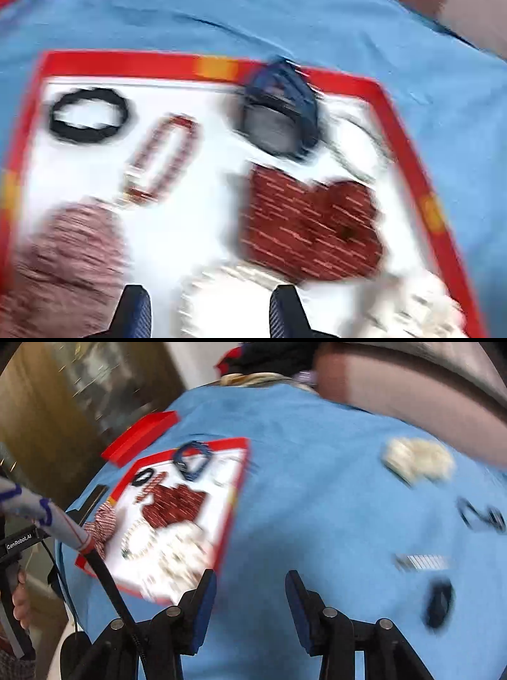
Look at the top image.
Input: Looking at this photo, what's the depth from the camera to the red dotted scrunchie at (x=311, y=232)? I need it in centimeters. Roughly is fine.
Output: 23
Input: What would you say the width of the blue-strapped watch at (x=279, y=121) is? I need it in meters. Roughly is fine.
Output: 0.06
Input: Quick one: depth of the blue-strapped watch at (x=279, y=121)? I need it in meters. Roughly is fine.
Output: 0.28
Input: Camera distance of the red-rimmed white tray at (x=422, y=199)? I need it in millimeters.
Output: 283
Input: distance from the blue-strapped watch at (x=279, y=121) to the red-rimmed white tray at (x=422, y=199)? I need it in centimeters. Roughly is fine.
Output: 12
